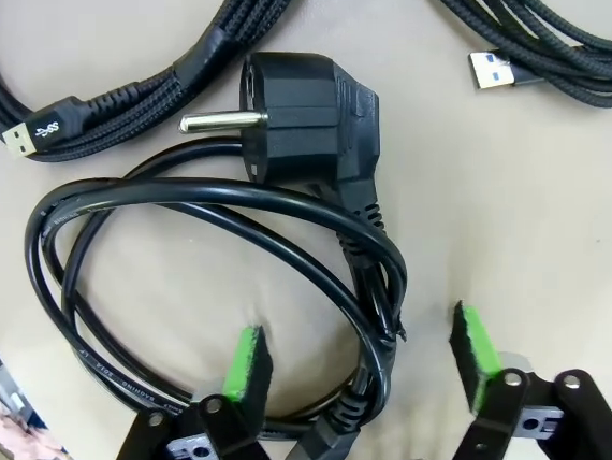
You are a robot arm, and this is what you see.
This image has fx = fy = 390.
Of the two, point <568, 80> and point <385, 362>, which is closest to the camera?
Point <568, 80>.
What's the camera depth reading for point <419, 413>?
Approx. 17.4 cm.
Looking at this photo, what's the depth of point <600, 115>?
Approx. 11.0 cm.
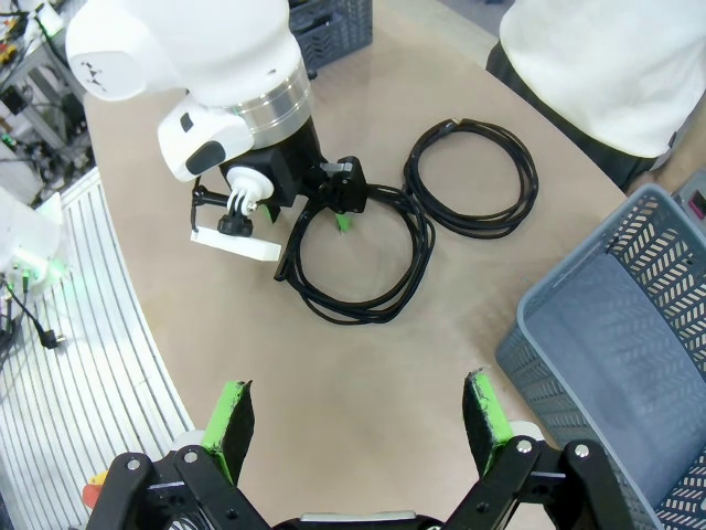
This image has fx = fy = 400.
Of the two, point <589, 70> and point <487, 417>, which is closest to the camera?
Point <487, 417>.
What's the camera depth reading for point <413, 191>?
Approx. 46.3 cm.
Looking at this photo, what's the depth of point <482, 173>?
Approx. 47.2 cm.
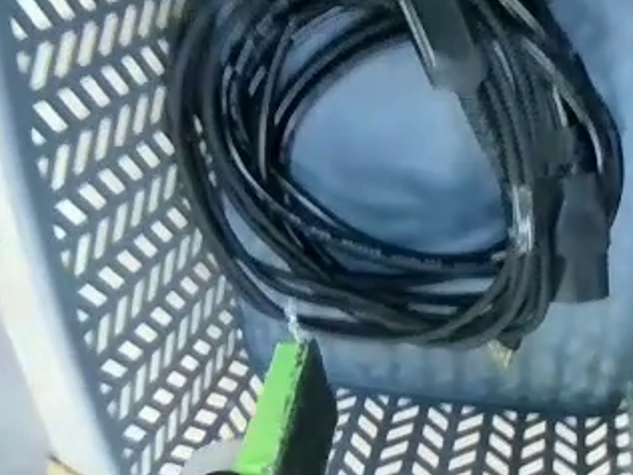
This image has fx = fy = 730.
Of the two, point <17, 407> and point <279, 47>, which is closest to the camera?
Point <279, 47>.
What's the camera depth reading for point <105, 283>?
Approx. 27.5 cm.
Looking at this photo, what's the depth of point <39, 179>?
Approx. 23.3 cm.
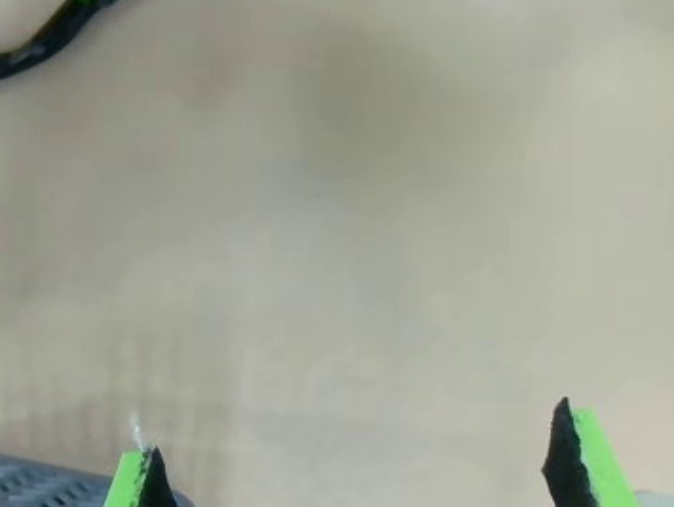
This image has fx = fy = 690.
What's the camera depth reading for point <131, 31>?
Approx. 34.3 cm.
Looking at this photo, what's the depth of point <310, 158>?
Approx. 33.1 cm.
